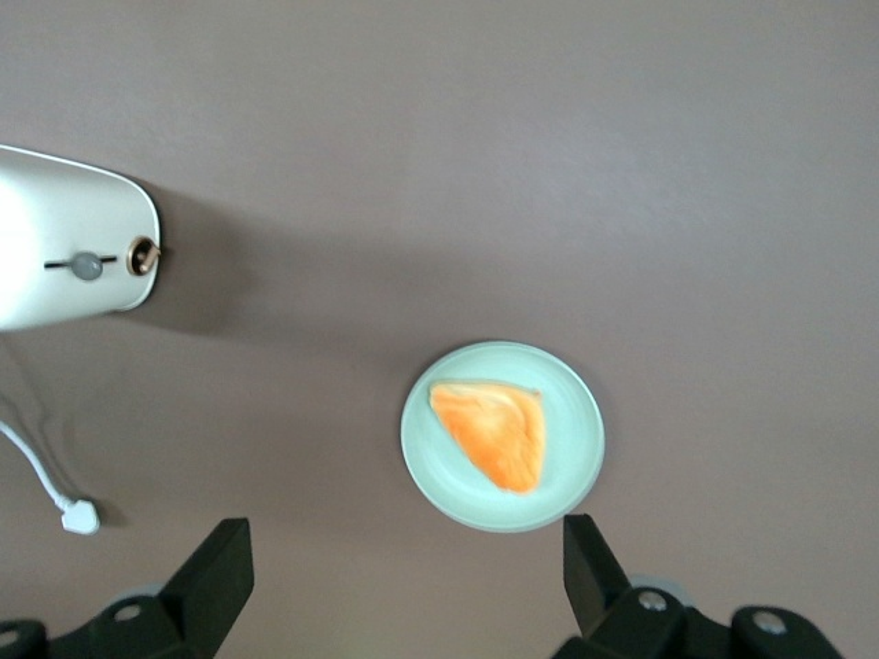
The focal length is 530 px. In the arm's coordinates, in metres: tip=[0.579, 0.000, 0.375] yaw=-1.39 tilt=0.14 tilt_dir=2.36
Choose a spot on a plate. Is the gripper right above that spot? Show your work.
Plate: pixel (447, 477)
Spot straight below the gripper: (480, 305)
Error right in the image ≈ -0.035 m
Error up in the image ≈ -0.180 m
Image right, in the arm's axes = (cos(yaw), sin(yaw)) = (cos(-1.39), sin(-1.39)) = (0.180, -0.984)
Image up, in the arm's axes = (-sin(yaw), cos(yaw)) = (0.984, 0.180)
Move = error right × image right + error up × image up = -0.035 × (0.180, -0.984) + (-0.180) × (0.984, 0.180) = (-0.183, 0.002) m
Goal = tip + move = (0.579, 0.000) + (-0.183, 0.002) = (0.396, 0.002) m
Length of the move = √((-0.183)² + 0.002²) = 0.183 m
Lined up (within 0.02 m)? 0.183 ≥ 0.02, so no
